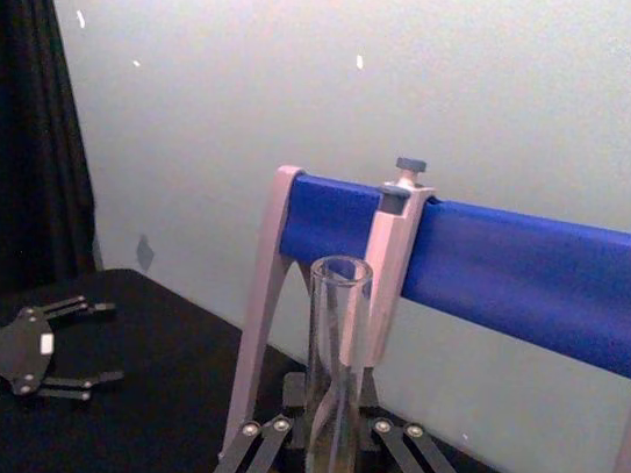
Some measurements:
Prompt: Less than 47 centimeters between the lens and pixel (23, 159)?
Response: No.

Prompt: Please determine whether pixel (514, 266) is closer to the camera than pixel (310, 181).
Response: Yes.

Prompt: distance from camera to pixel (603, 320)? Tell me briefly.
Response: It's 22.8 centimeters away.

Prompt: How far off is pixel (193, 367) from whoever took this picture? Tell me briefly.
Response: Pixel (193, 367) sits about 57.8 centimeters away.

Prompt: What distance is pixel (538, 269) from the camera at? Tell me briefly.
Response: The depth is 25.0 centimeters.

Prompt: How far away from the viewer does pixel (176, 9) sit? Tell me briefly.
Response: The depth is 61.5 centimeters.

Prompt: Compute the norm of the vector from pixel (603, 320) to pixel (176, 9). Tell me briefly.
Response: Best guess: 61.8 centimeters.

